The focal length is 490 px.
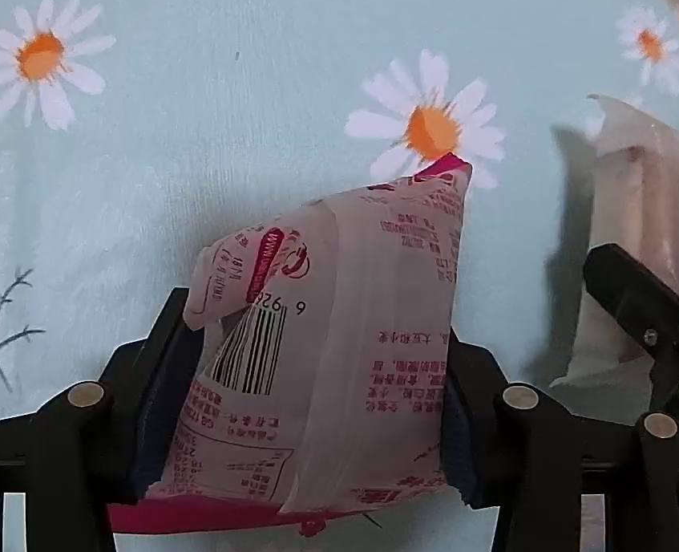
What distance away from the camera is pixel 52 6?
13.7 centimetres

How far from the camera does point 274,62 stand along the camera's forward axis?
159 mm

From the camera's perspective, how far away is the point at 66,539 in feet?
0.17

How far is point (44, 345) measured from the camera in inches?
5.42

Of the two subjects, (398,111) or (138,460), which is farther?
(398,111)

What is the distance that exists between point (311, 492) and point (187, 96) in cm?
12.6

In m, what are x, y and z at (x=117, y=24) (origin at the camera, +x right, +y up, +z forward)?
(-0.078, 0.086, 0.144)

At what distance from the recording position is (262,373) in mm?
91

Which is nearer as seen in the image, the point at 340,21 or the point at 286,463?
the point at 286,463

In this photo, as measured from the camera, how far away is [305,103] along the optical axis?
16.1 centimetres

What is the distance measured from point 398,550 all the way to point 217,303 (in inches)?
5.15

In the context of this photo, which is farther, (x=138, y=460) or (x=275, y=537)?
(x=275, y=537)

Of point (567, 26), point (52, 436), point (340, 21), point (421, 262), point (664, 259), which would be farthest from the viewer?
point (567, 26)

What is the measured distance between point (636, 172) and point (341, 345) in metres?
0.13

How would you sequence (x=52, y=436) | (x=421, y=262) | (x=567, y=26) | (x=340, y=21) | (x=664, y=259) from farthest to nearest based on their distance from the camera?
(x=567, y=26) → (x=340, y=21) → (x=664, y=259) → (x=421, y=262) → (x=52, y=436)

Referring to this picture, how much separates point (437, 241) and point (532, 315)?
0.10m

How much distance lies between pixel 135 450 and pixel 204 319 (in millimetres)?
33

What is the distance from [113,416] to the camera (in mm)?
77

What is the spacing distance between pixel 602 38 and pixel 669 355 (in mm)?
166

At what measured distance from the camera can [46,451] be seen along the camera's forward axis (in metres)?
0.06

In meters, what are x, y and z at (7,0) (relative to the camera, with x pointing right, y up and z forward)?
(-0.125, 0.098, 0.133)

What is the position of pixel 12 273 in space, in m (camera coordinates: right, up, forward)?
(-0.105, -0.004, 0.135)

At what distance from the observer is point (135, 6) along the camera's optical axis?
0.15m
